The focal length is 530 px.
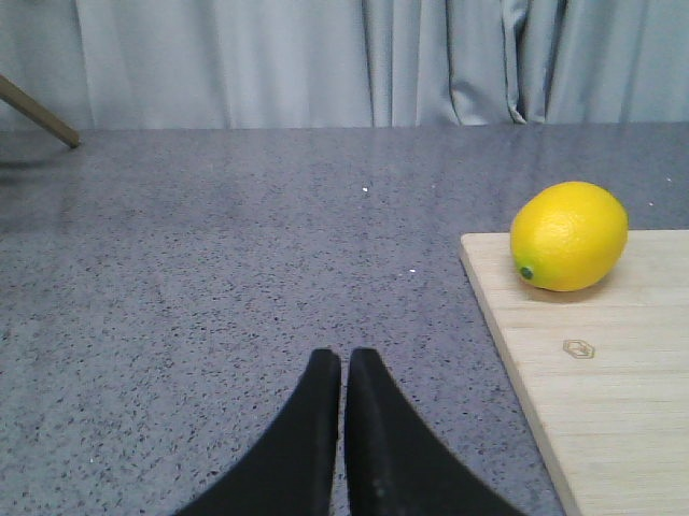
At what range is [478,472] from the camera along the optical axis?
0.26 meters

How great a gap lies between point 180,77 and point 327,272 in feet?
1.36

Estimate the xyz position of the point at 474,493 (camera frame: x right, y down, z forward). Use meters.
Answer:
(0.016, 0.032, 0.066)

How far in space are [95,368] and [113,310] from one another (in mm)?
59

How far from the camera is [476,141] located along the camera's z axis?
671 mm

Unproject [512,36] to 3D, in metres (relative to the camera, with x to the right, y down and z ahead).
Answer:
(0.202, -0.242, 0.644)

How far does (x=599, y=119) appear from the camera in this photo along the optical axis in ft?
2.42

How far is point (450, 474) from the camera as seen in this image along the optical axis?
69 millimetres

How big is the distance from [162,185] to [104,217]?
7.9 centimetres

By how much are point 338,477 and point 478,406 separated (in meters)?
0.09

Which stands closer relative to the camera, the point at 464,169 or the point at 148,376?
the point at 148,376

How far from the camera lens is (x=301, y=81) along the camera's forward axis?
70.1 centimetres

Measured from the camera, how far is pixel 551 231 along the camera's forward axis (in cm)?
33.0

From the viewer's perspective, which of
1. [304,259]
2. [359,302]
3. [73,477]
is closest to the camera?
[73,477]

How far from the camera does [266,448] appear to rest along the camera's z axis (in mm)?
74

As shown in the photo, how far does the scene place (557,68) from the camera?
2.250 feet

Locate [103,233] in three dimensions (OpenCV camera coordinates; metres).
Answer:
(-0.216, -0.002, 0.478)

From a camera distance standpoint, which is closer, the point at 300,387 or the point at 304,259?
the point at 300,387

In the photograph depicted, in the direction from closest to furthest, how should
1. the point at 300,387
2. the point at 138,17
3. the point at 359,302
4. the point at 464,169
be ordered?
the point at 300,387, the point at 359,302, the point at 464,169, the point at 138,17

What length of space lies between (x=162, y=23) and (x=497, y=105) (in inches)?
17.34

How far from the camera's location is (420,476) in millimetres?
68

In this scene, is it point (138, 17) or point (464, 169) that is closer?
point (464, 169)

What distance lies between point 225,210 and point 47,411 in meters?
0.25
